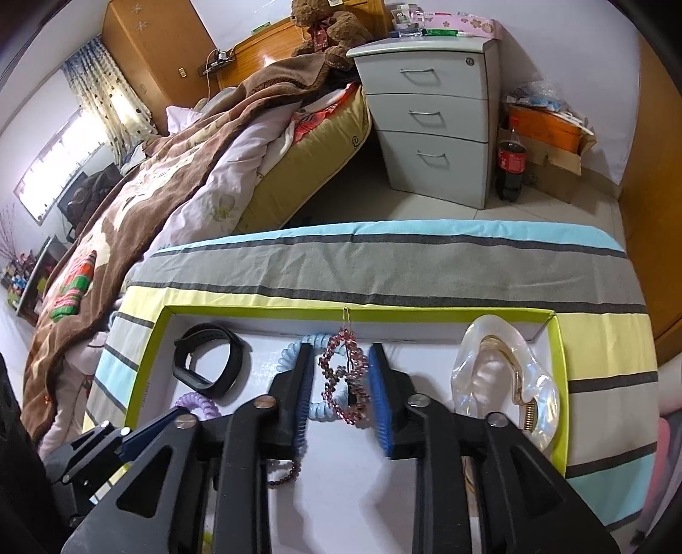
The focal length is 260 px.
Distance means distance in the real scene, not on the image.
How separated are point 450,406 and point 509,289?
0.084 meters

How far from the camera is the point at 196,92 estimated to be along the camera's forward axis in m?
1.340

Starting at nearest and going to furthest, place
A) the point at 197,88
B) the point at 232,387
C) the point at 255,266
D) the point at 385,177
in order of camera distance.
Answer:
the point at 232,387, the point at 255,266, the point at 385,177, the point at 197,88

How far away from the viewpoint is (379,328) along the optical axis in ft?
0.468

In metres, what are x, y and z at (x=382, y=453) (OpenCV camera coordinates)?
(0.023, 0.089, 0.118)

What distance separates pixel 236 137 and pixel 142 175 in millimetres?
1034

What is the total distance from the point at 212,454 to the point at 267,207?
0.642m

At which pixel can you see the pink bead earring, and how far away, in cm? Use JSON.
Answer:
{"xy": [345, 375], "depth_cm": 12.7}

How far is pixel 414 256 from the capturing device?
0.180m

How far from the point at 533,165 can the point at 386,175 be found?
2.030ft

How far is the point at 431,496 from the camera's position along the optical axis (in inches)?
1.65

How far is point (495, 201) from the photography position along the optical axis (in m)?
0.797

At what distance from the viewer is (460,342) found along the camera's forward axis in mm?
135

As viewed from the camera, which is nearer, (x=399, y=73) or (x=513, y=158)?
(x=399, y=73)

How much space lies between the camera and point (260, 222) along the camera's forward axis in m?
0.629

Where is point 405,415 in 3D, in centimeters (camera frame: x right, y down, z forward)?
(2.1, 4.2, 7.6)

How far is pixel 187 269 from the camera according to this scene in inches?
10.31

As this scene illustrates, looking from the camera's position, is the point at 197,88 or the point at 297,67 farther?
the point at 197,88
